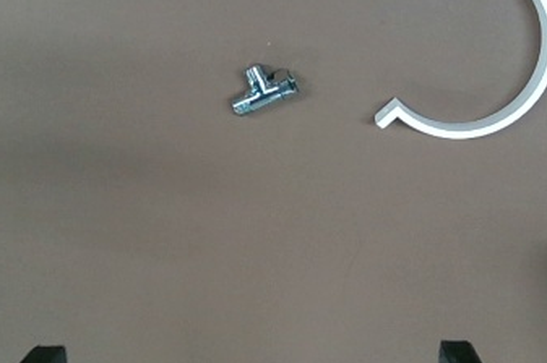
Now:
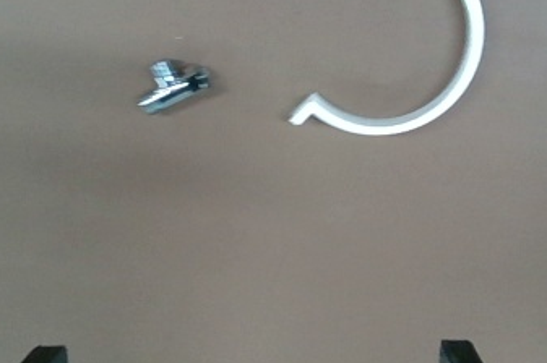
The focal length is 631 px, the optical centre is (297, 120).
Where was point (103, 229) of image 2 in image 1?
[185, 224]
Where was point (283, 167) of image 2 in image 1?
[361, 167]
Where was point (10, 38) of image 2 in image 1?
[105, 40]
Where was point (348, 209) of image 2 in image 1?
[420, 208]
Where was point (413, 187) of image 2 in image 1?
[482, 187]
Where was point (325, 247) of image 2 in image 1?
[397, 242]
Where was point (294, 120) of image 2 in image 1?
[379, 123]
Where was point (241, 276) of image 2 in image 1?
[315, 269]
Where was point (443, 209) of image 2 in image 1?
[510, 209]
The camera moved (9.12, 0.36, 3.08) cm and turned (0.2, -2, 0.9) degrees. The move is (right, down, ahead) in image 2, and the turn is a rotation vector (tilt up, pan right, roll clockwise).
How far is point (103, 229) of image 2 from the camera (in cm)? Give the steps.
In image 1: (185, 224)
Lens distortion: small
Without the rotation = (185, 224) rotated by (-0.2, 2, -0.9) degrees = (209, 227)
Disparity in x = 209 − 103 = 106 px
Pixels from centre = 209 − 297 = -88 px
Depth = (focal length × move right − pixels from centre × move ahead) / disparity = (631 × 9.12 − (-88) × 3.08) / 106 = (5754.72 − (-271.04)) / 106 = 6025.76 / 106 = 56.8 cm
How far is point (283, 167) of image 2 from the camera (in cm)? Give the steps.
In image 1: (361, 167)
Lens distortion: small
Without the rotation = (361, 167) rotated by (-0.2, 2, -0.9) degrees = (384, 168)
Disparity in x = 384 − 283 = 101 px
Pixels from centre = 384 − 297 = 87 px
Depth = (focal length × move right − pixels from centre × move ahead) / disparity = (631 × 9.12 − 87 × 3.08) / 101 = (5754.72 − 267.96) / 101 = 5486.76 / 101 = 54.3 cm
